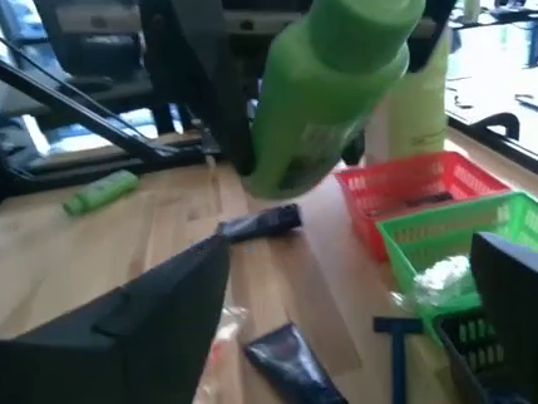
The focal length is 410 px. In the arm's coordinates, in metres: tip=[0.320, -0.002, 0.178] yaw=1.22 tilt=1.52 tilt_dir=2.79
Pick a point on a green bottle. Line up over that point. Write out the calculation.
Green bottle: at (337, 59)
Where the gripper would land: (358, 246)
Gap right in the picture ≈ 0.000 m
Gap up in the picture ≈ 0.001 m
Picture right, in the arm's axes = (cos(yaw), sin(yaw)) = (cos(1.22), sin(1.22)) = (0.344, 0.939)
Picture up, in the arm's axes = (-sin(yaw), cos(yaw)) = (-0.939, 0.344)
Move = gap right · picture right + gap up · picture up = 0.000 · (0.344, 0.939) + 0.001 · (-0.939, 0.344) = (-0.001, 0.000) m
Target = tip + move = (0.320, -0.002) + (-0.001, 0.000) = (0.319, -0.002) m
Distance to move = √((-0.001)² + 0.000²) = 0.001 m
Lined up before moving (within 0.02 m)? 0.001 < 0.02, so yes
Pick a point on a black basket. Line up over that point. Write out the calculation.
Black basket: at (465, 333)
Where the gripper would land: (358, 246)
Gap right in the picture ≈ 0.069 m
Gap up in the picture ≈ 0.109 m (measured in the arm's xy plane; from this camera angle, the point appears below the landing spot)
Picture right, in the arm's axes = (cos(yaw), sin(yaw)) = (cos(1.22), sin(1.22)) = (0.344, 0.939)
Picture up, in the arm's axes = (-sin(yaw), cos(yaw)) = (-0.939, 0.344)
Move = gap right · picture right + gap up · picture up = 0.069 · (0.344, 0.939) + 0.109 · (-0.939, 0.344) = (-0.079, 0.102) m
Target = tip + move = (0.320, -0.002) + (-0.079, 0.102) = (0.241, 0.100) m
Distance to move = √((-0.079)² + 0.102²) = 0.129 m
Lined up before moving (within 0.02 m)? 0.129 ≥ 0.02, so no
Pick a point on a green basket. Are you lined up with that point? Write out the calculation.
Green basket: at (429, 235)
Where the gripper would land: (358, 246)
Gap right in the picture ≈ 0.075 m
Gap up in the picture ≈ 0.230 m
Picture right, in the arm's axes = (cos(yaw), sin(yaw)) = (cos(1.22), sin(1.22)) = (0.344, 0.939)
Picture up, in the arm's axes = (-sin(yaw), cos(yaw)) = (-0.939, 0.344)
Move = gap right · picture right + gap up · picture up = 0.075 · (0.344, 0.939) + 0.230 · (-0.939, 0.344) = (-0.190, 0.150) m
Target = tip + move = (0.320, -0.002) + (-0.190, 0.150) = (0.130, 0.148) m
Distance to move = √((-0.190)² + 0.150²) = 0.242 m
Lined up (within 0.02 m)? 0.242 ≥ 0.02, so no
